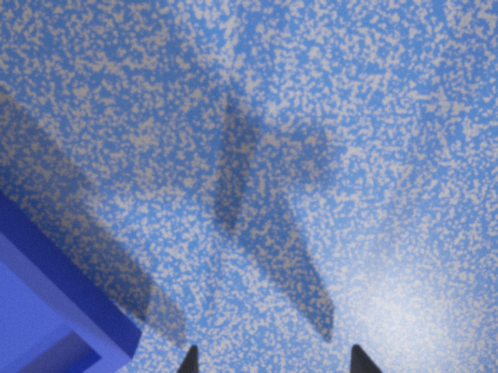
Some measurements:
The Euclidean distance from the gripper fingertips to the surface at (478, 311) is 2.7 in.
Projected onto the approach axis, the distance from the fingertips to the surface at (464, 144) comes to 0.3 in.
As shown by the wrist cam, the gripper reaches the surface at (464, 144) in aim by moving up.
The off-center distance of the surface at (464, 144) from the gripper centerline is 2.2 in to the right.
To bring the fingertips to the surface at (164, 195), the gripper must move 1.3 in to the left, 2.0 in up and 0.2 in forward.
